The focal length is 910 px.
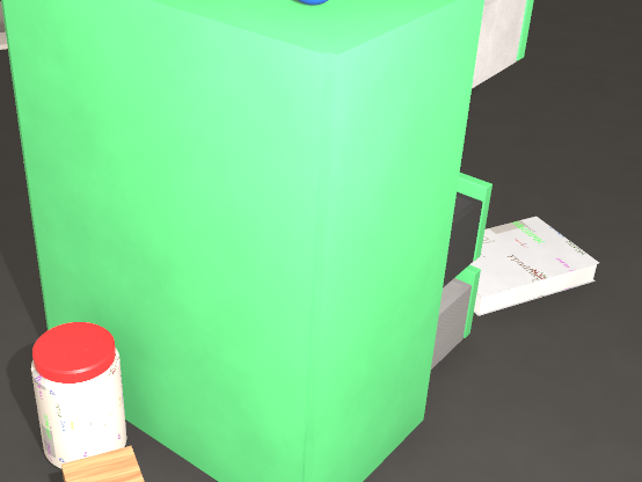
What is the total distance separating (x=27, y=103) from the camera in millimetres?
798

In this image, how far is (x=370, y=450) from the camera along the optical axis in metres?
0.86

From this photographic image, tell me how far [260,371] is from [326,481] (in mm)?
127

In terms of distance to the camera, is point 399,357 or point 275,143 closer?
point 275,143

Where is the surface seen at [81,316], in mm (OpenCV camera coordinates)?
(-238, 75, 894)

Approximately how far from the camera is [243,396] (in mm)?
779

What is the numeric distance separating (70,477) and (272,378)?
201 millimetres

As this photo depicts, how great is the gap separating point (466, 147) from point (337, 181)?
895 millimetres

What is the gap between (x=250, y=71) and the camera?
0.62 meters

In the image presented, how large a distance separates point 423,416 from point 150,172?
1.322ft

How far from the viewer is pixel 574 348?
41.79 inches

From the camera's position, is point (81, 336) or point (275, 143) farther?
point (81, 336)

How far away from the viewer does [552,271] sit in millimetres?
1141

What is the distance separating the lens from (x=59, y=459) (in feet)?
2.79

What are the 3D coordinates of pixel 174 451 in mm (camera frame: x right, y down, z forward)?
(-144, 207, 890)

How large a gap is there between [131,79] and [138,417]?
37.1 cm

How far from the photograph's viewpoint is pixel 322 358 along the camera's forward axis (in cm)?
70.7

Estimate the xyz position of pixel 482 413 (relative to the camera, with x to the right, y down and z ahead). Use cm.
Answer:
(16.9, 18.0, 96.2)

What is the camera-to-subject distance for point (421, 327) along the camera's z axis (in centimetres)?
85.1

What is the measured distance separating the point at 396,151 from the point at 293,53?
0.436 feet
